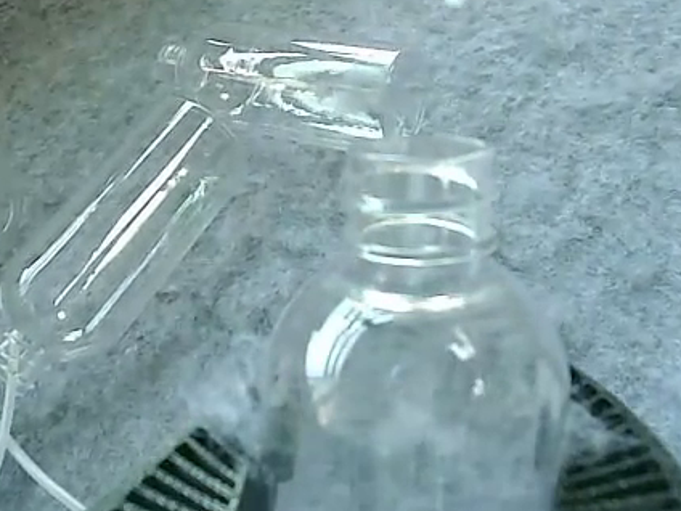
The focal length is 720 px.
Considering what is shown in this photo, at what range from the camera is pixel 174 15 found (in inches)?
14.54

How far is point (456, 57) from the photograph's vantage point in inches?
12.06

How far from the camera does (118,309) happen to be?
25.0 cm

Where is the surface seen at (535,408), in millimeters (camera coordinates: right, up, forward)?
(28, -22, 102)

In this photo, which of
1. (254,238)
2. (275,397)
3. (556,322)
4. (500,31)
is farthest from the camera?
(500,31)

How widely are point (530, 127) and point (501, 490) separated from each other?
195 millimetres

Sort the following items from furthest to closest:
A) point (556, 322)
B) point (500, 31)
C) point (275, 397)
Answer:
point (500, 31), point (556, 322), point (275, 397)

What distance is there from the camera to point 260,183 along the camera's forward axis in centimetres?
27.8

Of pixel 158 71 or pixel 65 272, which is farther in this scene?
pixel 158 71

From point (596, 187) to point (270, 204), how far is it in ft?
0.377

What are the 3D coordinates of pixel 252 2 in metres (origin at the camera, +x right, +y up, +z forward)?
(-0.044, 0.125, 0.363)

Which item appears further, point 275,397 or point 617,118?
point 617,118

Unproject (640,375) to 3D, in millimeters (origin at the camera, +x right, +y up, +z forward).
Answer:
(83, -33, 201)

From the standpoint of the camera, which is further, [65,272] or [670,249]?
[65,272]

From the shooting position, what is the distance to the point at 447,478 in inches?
3.93

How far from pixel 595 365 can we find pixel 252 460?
12.9cm

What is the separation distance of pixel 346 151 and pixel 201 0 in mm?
147

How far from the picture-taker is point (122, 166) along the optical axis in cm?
30.0

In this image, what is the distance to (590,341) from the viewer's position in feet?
0.691

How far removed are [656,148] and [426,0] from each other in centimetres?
13.4

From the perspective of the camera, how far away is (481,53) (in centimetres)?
30.5

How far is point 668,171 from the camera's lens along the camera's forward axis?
0.810 ft

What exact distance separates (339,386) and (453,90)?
0.703ft
